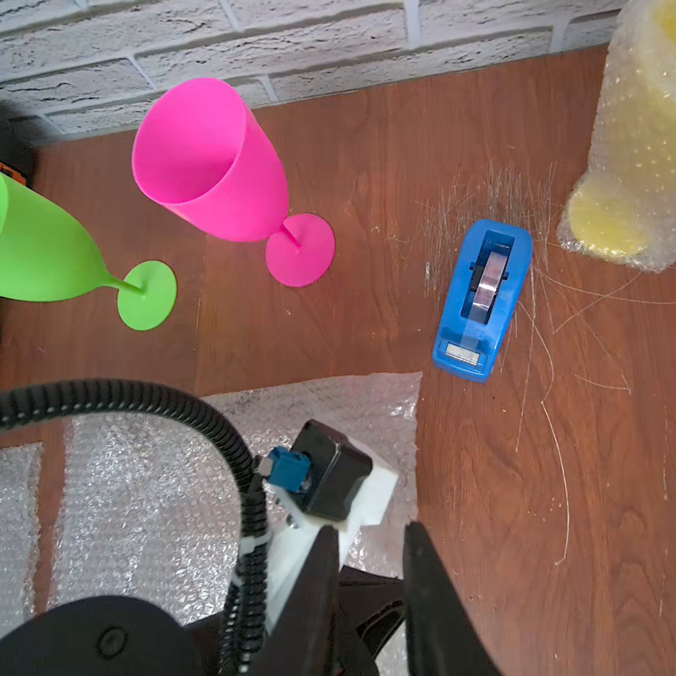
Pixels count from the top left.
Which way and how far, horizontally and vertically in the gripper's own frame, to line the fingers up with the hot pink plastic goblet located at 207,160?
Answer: 0.128 metres left; 0.068 metres up
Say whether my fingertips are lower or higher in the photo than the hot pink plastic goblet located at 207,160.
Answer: lower
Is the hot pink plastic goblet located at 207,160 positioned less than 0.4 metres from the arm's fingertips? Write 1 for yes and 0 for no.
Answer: 1
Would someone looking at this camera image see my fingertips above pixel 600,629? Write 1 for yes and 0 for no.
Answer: 1
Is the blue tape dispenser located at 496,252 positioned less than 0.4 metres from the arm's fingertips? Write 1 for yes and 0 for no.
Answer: 1
